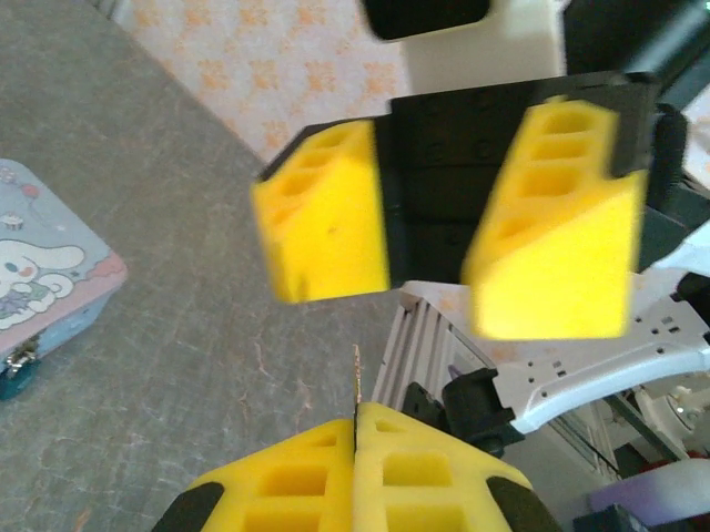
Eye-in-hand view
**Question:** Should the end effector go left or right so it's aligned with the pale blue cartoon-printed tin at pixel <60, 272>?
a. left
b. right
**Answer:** a

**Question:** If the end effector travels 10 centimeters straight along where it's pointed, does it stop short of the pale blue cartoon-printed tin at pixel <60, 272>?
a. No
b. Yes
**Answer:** b

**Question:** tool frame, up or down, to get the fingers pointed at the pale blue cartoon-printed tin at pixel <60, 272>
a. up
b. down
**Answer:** b

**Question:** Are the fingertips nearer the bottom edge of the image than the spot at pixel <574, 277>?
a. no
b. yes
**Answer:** b

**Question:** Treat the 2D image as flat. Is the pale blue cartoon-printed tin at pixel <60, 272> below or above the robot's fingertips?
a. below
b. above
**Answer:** b

